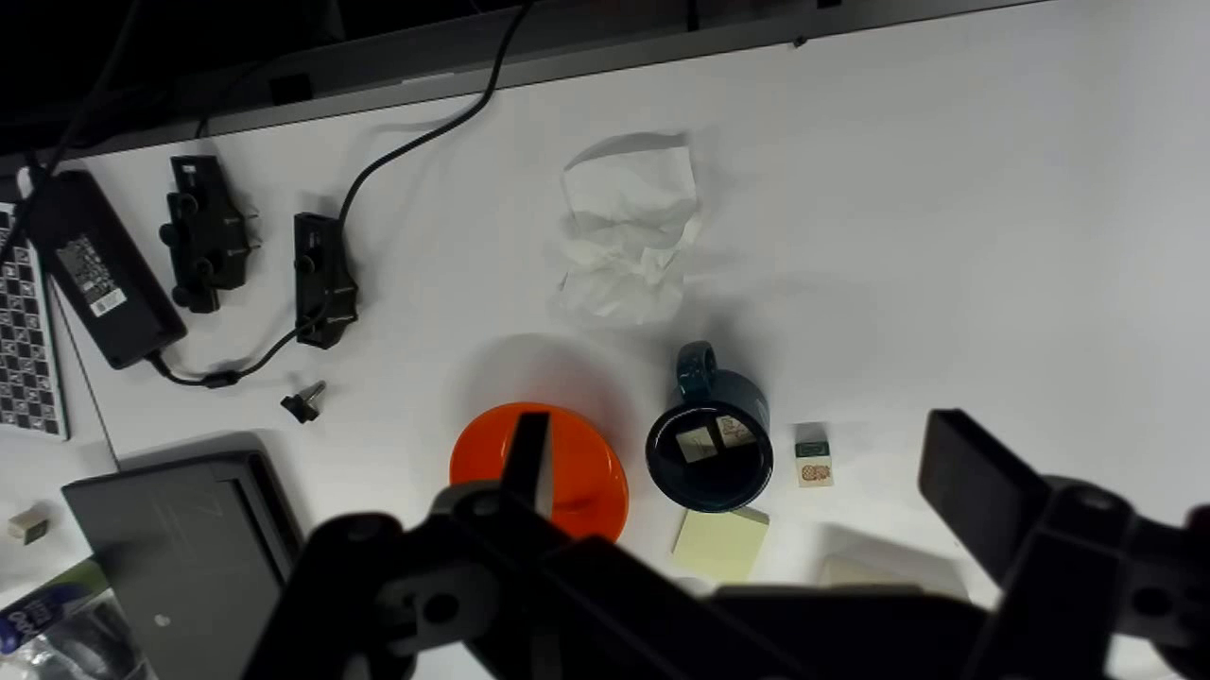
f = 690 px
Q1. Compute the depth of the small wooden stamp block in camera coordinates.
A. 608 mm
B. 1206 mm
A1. A

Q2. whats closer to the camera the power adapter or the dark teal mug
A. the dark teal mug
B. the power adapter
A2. A

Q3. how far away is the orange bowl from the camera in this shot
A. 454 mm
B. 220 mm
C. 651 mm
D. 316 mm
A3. C

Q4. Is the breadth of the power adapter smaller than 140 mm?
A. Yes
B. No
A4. A

